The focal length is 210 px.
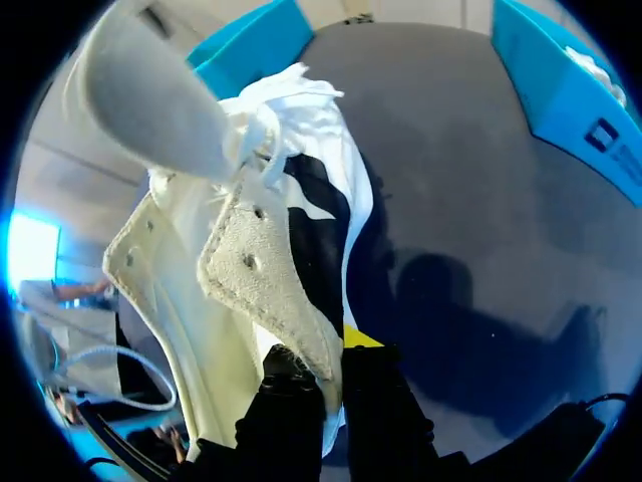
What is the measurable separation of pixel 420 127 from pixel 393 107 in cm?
4.6

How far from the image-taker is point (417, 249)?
0.613 ft

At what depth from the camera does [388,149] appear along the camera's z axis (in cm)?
21.1

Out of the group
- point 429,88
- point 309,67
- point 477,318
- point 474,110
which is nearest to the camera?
point 477,318

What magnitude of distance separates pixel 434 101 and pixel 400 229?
0.180 metres

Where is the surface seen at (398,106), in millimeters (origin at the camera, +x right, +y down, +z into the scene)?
(80, -176, 215)

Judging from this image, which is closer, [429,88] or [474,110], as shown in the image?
[474,110]

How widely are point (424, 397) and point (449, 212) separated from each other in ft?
0.610

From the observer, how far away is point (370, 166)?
21.5 centimetres

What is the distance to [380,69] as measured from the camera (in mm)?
234

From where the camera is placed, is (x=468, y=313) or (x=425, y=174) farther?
(x=425, y=174)

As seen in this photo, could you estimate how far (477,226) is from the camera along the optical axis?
170 millimetres

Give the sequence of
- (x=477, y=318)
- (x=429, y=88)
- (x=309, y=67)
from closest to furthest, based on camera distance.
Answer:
1. (x=477, y=318)
2. (x=429, y=88)
3. (x=309, y=67)

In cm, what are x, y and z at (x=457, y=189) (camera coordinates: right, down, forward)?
(12.3, -5.8, 18.1)

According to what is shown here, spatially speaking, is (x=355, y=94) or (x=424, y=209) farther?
(x=355, y=94)

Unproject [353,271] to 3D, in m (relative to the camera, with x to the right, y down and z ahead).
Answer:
(0.018, 0.024, 0.204)

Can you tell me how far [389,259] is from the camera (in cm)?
19.4

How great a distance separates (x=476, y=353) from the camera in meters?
0.150

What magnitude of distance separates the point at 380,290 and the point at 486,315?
0.109 meters

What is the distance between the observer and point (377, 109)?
0.733ft

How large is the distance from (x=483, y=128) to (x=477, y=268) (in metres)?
0.169

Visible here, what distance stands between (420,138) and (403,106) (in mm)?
56

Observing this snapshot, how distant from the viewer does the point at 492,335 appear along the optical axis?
0.487 ft
